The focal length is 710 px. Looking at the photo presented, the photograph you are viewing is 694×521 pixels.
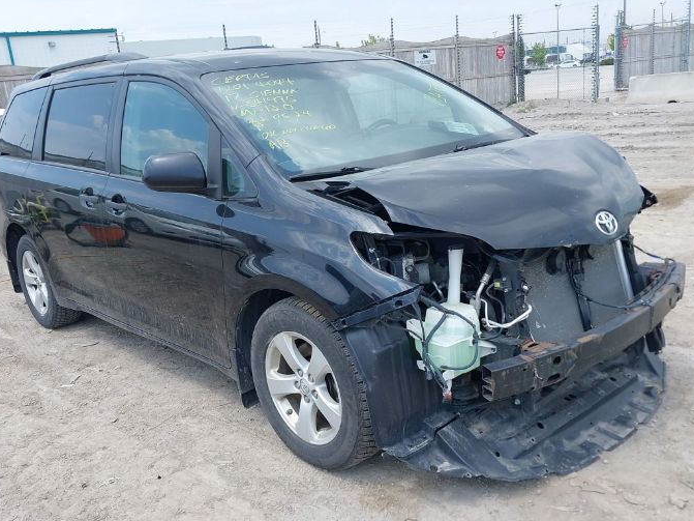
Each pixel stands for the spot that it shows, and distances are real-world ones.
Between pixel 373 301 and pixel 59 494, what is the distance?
190 cm

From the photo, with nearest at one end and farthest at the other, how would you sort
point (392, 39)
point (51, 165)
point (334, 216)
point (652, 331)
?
point (334, 216) < point (652, 331) < point (51, 165) < point (392, 39)

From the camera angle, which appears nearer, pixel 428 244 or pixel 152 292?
pixel 428 244

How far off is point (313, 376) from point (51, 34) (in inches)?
1409

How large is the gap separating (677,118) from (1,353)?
15.7 metres

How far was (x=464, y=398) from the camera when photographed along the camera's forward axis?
3085mm

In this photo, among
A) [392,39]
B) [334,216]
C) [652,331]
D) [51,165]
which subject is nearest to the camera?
[334,216]

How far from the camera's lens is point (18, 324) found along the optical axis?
6044 mm

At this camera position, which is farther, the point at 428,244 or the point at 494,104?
the point at 494,104

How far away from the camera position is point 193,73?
12.7ft

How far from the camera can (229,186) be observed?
356cm

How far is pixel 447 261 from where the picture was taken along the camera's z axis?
10.3 ft

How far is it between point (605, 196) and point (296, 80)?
5.90 ft

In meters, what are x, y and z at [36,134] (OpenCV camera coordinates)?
(-2.36, -0.96, 5.28)

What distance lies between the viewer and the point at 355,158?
3652 millimetres

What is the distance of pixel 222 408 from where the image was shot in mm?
4160

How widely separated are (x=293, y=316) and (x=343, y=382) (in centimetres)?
40

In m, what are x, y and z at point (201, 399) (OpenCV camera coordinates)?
(-0.90, 0.86, 4.31)

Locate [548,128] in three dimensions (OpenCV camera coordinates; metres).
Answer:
(4.61, -3.01, 16.41)

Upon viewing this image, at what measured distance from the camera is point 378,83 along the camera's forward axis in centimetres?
440

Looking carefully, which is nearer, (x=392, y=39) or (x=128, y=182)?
(x=128, y=182)

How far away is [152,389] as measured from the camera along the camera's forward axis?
4498mm

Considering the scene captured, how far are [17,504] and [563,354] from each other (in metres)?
2.66
